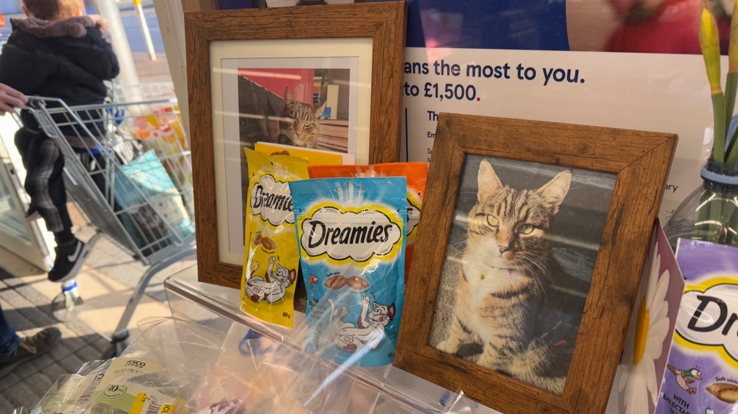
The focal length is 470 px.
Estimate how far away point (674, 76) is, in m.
0.411
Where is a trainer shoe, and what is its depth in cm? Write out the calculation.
Position in the image: (68, 261)
Opposite edges: (52, 281), (83, 242)
Size in pixels = √((83 - 52)² + (281 - 242)²) = 50 px
True size ≈ 12.5 cm
Depth = focal length · true size / size in pixels = 470 · 12.5 / 50 = 117.5 cm
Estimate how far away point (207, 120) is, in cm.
57.1
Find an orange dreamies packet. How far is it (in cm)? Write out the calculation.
Position in the image: (387, 170)
Opposite edges: (309, 166), (420, 211)
Size in pixels = √((420 - 309)² + (211 - 166)²) = 120 px
True size ≈ 12.2 cm
Depth = focal length · true size / size in pixels = 470 · 12.2 / 120 = 47.8 cm
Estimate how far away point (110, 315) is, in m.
1.256
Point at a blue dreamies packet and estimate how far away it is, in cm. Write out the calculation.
Position in the image: (353, 265)
Opposite edges: (348, 178), (357, 364)
Size in pixels = √((357 - 348)² + (364 - 178)²) = 186 px
True size ≈ 18.9 cm
Depth = focal length · true size / size in pixels = 470 · 18.9 / 186 = 47.8 cm
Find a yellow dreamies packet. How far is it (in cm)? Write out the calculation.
Position in the image: (270, 238)
Opposite edges: (268, 321), (273, 155)
Size in pixels = √((273 - 268)² + (321 - 155)²) = 166 px
True size ≈ 18.4 cm
Depth = focal length · true size / size in pixels = 470 · 18.4 / 166 = 52.1 cm
